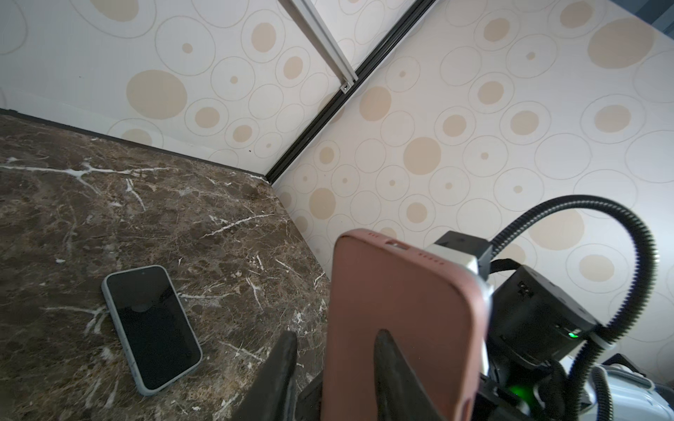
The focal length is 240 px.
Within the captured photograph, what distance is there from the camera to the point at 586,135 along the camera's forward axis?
1.799ft

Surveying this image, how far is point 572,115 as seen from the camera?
0.560 metres

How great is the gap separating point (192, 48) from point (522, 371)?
66.8cm

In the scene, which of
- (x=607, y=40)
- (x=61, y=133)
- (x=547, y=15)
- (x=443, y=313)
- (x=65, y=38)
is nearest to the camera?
(x=443, y=313)

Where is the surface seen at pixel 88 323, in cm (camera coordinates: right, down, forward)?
(-27.9, 12.0, 26.7)

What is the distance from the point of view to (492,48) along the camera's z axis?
63.4 cm

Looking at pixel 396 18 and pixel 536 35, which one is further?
pixel 396 18

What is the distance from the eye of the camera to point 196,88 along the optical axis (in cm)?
52.0

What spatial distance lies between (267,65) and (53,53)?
1.175 feet

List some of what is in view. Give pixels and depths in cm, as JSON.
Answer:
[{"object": "marble floor", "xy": [182, 218], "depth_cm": 45.6}]

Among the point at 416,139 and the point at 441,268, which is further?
the point at 416,139

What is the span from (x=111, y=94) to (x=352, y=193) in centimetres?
60.7

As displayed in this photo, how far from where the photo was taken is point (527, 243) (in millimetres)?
587

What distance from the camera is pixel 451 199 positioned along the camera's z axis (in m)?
0.663

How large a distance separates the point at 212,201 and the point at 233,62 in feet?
0.973

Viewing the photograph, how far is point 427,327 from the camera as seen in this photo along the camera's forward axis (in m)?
0.087

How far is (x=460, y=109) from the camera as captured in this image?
66.0cm

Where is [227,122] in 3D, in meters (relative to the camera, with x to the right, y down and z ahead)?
(-0.284, -0.220, 0.629)
